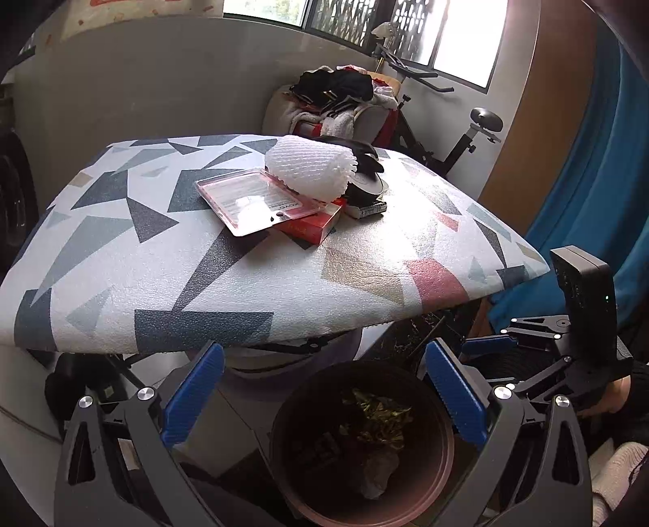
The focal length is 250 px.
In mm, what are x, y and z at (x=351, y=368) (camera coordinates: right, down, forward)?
(43, 147, 349)

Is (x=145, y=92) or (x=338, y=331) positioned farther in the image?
(x=145, y=92)

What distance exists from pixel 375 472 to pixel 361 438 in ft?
0.250

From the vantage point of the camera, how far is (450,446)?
0.258 metres

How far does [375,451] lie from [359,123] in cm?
120.2

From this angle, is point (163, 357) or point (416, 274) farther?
point (163, 357)

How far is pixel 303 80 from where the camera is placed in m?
1.029

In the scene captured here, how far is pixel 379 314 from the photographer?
0.745 ft

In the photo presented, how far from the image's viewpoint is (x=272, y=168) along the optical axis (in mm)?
289

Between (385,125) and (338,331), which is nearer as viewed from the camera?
(338,331)

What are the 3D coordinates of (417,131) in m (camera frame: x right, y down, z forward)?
(0.681, -0.998, 1.511)

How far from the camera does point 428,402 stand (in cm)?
32.3

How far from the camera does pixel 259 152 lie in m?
0.476

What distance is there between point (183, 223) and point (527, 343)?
390mm

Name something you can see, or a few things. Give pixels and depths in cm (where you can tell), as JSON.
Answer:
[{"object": "clear plastic package", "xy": [256, 203]}, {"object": "white foam net", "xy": [312, 170]}, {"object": "patterned table", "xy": [243, 284], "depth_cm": 21.0}, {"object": "red box", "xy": [312, 225], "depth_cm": 25.8}, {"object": "bin", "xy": [365, 515]}]

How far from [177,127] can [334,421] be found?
4.221ft

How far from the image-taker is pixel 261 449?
1.416 feet

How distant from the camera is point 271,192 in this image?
0.289 meters
